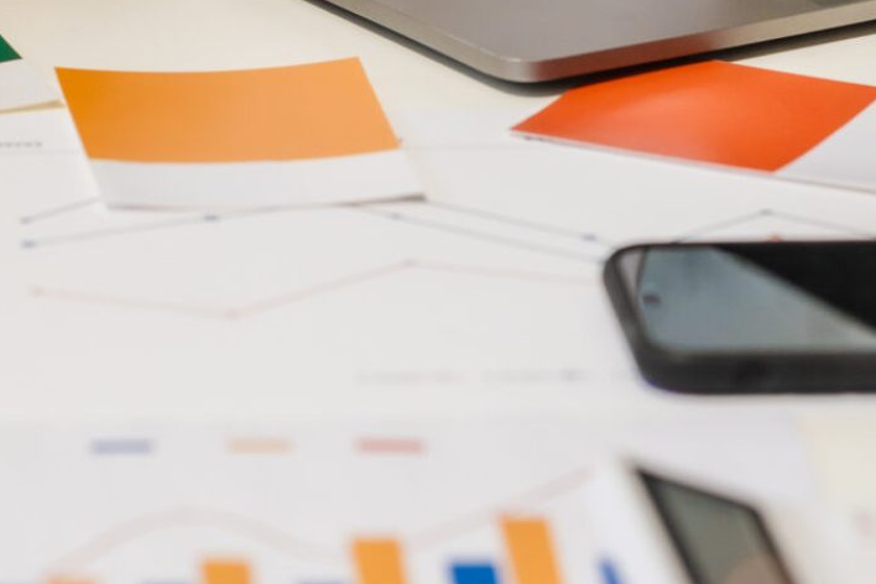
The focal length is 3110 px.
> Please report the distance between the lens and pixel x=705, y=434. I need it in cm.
67 cm
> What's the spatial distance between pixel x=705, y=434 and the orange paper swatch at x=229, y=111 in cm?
18 cm
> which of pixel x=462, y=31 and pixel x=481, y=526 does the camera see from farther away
Pixel x=462, y=31
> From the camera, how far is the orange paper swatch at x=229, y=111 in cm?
80 cm
